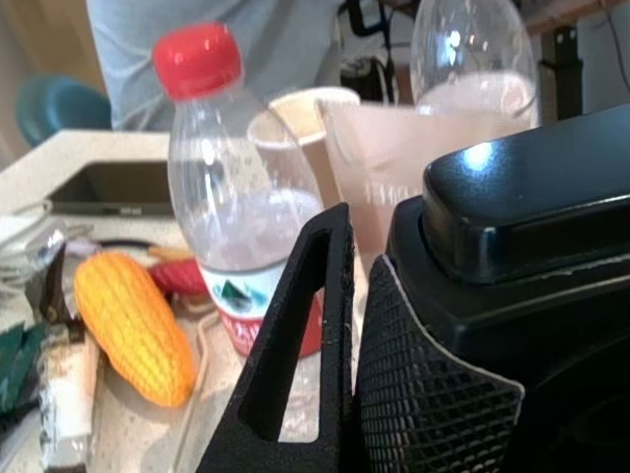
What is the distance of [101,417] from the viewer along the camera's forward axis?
0.410 m

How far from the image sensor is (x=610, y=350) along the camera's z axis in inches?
2.61

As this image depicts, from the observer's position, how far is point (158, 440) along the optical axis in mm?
383

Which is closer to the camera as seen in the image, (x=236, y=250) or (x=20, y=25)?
(x=236, y=250)

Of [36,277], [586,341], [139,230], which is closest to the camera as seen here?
[586,341]

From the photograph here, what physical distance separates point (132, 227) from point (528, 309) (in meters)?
0.569

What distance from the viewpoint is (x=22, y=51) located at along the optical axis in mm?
2019

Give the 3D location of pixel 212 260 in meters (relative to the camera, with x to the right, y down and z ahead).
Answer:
(-0.044, 0.011, 0.295)

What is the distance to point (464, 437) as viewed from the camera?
0.234 ft

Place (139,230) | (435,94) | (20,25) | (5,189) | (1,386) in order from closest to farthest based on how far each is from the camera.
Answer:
1. (435,94)
2. (1,386)
3. (139,230)
4. (5,189)
5. (20,25)

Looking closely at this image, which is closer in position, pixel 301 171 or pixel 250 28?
pixel 301 171

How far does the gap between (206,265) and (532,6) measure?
2.879ft

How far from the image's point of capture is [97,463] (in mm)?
382

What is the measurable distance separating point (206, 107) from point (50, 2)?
74.98 inches

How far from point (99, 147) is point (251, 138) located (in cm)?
55.1

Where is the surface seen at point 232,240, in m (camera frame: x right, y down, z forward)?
(-0.034, 0.002, 0.288)

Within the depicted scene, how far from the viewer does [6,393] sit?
41.4cm

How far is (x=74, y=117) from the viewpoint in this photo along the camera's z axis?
3.416ft

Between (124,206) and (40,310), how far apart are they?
0.574ft

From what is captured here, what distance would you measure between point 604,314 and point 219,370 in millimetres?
376

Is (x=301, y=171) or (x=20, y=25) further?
(x=20, y=25)

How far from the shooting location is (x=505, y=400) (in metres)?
0.068

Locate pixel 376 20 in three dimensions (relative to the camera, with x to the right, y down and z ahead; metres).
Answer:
(0.113, -0.393, 1.245)
